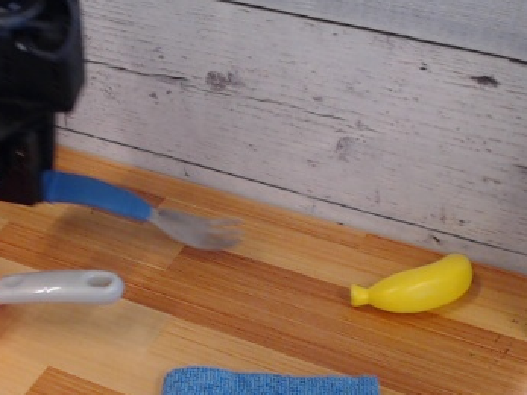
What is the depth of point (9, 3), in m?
0.418
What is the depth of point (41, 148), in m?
0.510
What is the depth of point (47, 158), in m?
0.515
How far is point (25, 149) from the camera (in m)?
0.459
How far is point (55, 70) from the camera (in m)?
0.437
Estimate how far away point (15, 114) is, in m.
0.444
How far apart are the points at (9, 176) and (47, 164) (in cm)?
3.8
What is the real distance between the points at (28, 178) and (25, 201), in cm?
2.5
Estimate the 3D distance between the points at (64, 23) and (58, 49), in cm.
1.2
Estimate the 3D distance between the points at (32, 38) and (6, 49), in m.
0.015
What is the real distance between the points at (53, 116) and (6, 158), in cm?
5.3
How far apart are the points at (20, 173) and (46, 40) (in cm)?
8.0
